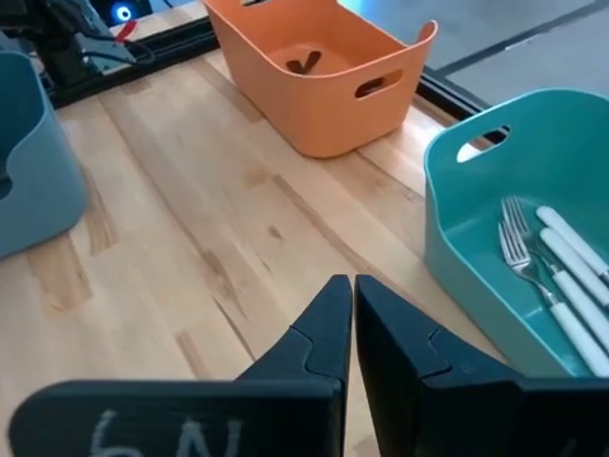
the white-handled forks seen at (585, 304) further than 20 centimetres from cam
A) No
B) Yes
B) Yes
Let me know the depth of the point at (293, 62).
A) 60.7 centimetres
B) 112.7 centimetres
A) 60.7 centimetres
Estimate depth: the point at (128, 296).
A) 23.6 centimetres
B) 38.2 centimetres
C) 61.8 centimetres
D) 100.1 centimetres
B) 38.2 centimetres
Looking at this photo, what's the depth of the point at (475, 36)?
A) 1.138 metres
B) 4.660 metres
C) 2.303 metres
C) 2.303 metres
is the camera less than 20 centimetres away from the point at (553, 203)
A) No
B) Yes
A) No
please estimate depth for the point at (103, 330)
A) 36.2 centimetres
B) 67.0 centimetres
A) 36.2 centimetres
